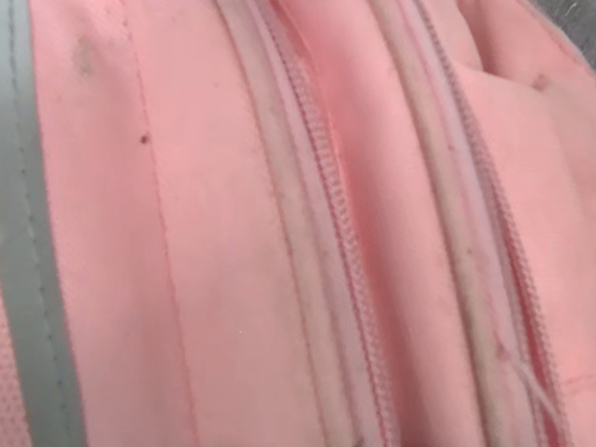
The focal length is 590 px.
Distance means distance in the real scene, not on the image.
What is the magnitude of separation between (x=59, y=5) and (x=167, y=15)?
2.4 cm

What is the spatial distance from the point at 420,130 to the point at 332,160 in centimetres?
1.6

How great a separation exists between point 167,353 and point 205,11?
5.6 cm

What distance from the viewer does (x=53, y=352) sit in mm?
110

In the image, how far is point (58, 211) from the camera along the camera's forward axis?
11.5cm

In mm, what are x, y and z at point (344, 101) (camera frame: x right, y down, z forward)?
(9, -20, 105)

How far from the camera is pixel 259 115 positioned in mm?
104

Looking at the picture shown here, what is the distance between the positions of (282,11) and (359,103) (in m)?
0.03

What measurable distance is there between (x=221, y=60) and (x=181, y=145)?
16 mm

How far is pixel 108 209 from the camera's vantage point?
11.4 centimetres

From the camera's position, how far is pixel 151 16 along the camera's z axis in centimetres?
11.8

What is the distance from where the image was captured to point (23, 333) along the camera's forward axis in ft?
0.37

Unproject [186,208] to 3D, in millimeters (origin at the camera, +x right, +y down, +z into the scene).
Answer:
(-18, -3, 109)

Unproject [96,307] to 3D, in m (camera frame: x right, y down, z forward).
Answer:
(-0.032, 0.012, 0.110)

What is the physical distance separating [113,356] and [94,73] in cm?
4.9

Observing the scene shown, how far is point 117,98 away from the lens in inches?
4.66

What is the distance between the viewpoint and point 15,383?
0.393 ft

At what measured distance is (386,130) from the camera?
0.10m
